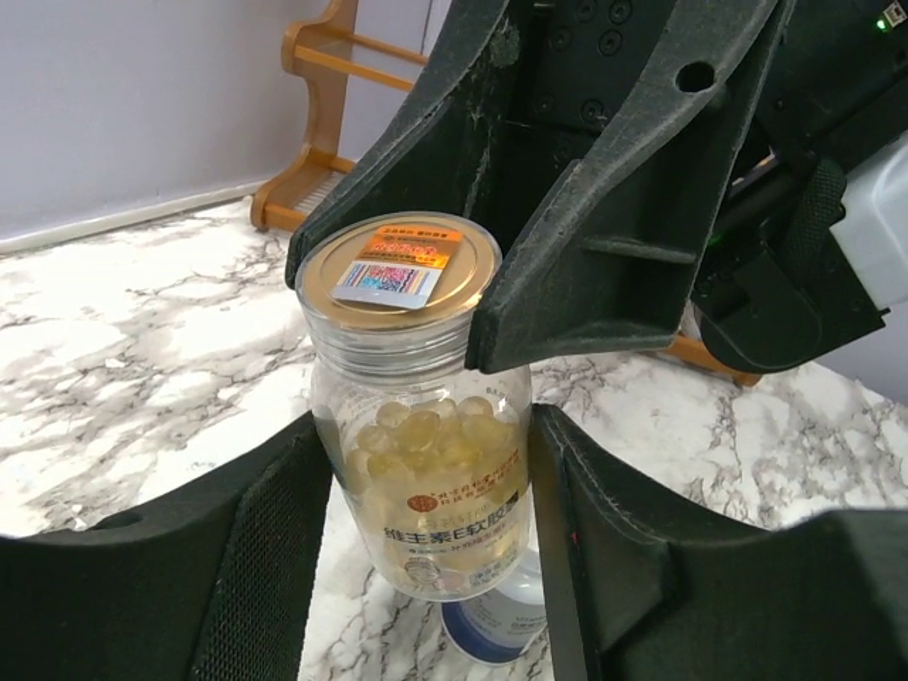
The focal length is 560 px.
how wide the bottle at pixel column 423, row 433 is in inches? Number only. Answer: 1.8
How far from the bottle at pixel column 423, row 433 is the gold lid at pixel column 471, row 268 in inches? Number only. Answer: 1.3
